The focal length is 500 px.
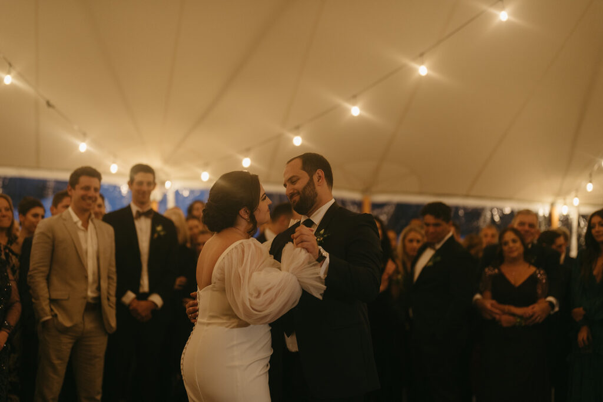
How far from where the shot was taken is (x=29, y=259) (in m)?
3.35

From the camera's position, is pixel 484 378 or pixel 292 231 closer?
pixel 292 231

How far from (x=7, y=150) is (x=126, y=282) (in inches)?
139

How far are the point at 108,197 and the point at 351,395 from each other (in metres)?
5.51

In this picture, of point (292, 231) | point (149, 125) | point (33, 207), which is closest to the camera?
point (292, 231)

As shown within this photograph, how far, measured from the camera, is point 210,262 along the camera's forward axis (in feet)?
6.55

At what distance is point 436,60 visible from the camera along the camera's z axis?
6016 mm

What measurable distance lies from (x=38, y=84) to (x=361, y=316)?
501 cm

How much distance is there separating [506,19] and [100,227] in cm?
477

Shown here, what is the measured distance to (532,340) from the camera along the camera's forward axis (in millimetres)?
3611

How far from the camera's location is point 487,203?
7715mm

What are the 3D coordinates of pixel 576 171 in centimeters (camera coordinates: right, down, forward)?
(388, -42, 710)

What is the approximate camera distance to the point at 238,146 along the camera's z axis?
689 centimetres

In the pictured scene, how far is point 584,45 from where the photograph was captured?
5996 mm

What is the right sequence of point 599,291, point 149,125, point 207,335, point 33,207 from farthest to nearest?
point 149,125
point 33,207
point 599,291
point 207,335

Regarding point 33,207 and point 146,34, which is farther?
point 146,34

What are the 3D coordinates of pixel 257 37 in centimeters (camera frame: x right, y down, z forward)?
(-49, -184, 564)

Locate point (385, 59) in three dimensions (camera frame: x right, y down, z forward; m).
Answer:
(0.99, -1.67, 5.94)

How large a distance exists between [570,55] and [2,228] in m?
6.23

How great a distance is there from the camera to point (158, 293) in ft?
12.1

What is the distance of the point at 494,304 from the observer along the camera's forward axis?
3.73 meters

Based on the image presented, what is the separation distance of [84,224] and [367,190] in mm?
4888
